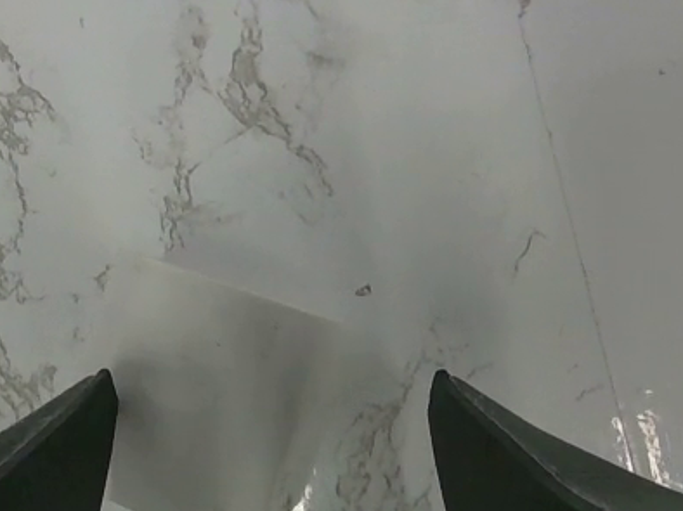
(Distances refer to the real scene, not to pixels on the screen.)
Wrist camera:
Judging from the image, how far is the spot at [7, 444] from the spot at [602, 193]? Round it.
The 3D distance between the spot at [7, 444] and the spot at [602, 193] comes to 0.14 m.

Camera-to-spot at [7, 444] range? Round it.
Looking through the camera, the spot at [7, 444] is about 0.10 m away.

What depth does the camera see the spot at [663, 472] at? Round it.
The distance between the lens and the spot at [663, 472] is 0.16 m.

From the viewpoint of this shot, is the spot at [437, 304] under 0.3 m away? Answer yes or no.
yes

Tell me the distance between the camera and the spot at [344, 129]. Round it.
The spot at [344, 129] appears at a camera distance of 0.18 m.

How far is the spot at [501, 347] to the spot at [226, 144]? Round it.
Going straight from the spot at [501, 347] to the spot at [226, 144] covers 0.09 m.

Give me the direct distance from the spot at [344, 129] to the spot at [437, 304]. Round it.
The direct distance between the spot at [344, 129] and the spot at [437, 304] works out to 0.05 m.

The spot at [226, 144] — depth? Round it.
Relative to the camera, the spot at [226, 144] sits at a depth of 0.18 m.

